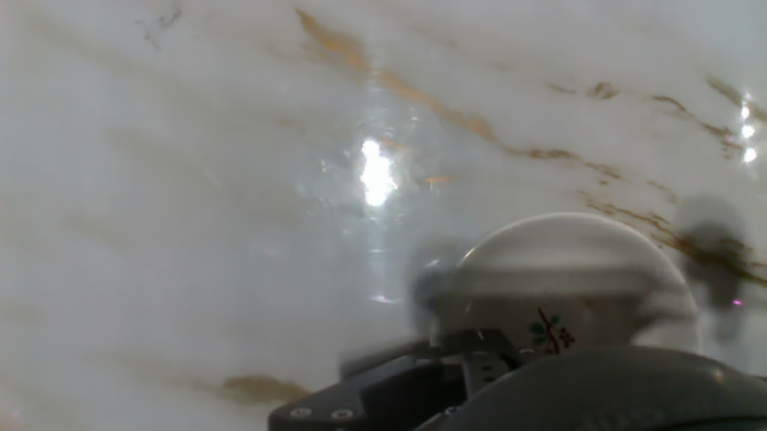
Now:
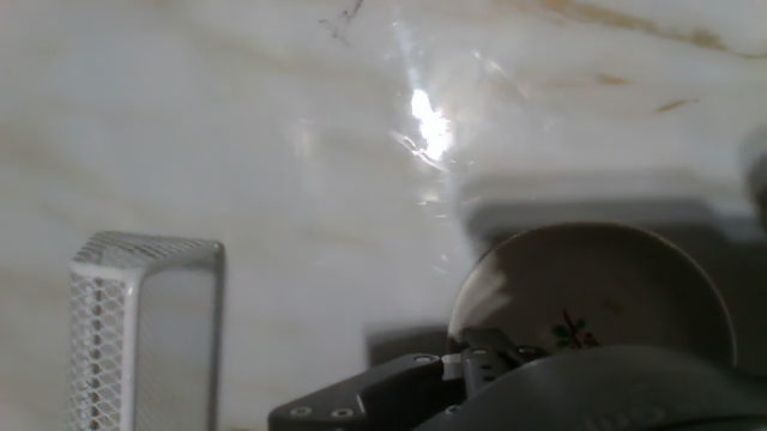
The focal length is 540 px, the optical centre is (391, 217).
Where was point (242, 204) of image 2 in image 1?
out of view
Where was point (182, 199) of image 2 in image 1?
out of view
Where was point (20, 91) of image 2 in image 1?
out of view
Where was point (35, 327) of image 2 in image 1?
out of view
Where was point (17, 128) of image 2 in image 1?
out of view
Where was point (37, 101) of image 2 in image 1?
out of view
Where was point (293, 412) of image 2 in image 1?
on the gripper
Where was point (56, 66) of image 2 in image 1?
out of view
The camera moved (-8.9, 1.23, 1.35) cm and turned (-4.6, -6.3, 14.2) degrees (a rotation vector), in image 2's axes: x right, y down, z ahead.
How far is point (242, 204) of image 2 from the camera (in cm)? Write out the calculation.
Same point in image 1: out of view, so can't triangulate
Depth by eye ≈ 23.4 cm
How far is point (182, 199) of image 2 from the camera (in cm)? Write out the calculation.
Same point in image 1: out of view, so can't triangulate
Depth by eye ≈ 23.7 cm
